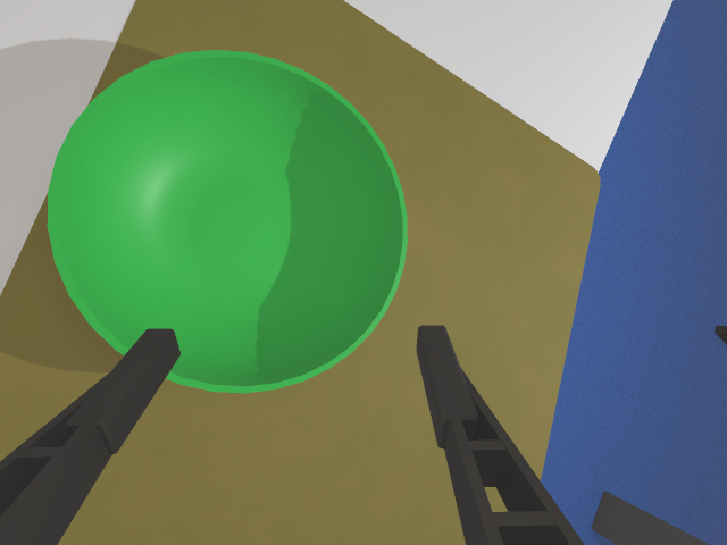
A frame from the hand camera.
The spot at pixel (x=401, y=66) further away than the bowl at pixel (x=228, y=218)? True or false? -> True
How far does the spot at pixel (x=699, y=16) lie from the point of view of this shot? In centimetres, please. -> ~186.5 centimetres
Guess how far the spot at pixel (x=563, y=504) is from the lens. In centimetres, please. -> ~137.7 centimetres
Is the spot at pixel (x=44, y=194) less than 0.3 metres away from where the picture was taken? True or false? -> True
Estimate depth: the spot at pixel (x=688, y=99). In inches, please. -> ~71.0 inches
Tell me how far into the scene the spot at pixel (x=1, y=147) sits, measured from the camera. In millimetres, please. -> ~167 millimetres
